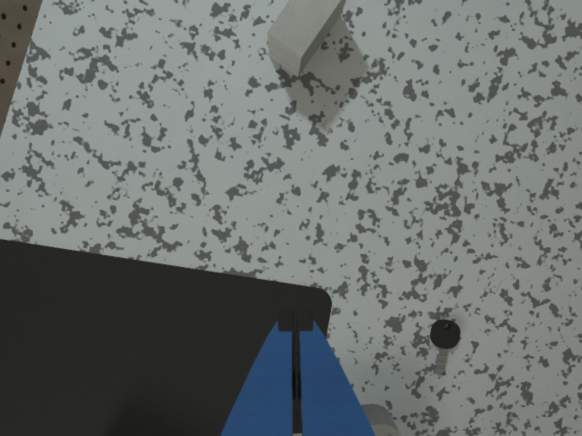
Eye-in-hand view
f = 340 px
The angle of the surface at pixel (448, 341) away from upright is 90 degrees.
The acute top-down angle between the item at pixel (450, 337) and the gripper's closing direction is 81 degrees.
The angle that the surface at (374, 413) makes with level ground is 90 degrees.
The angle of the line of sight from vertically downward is 5 degrees.
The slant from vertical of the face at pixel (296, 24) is 90 degrees.
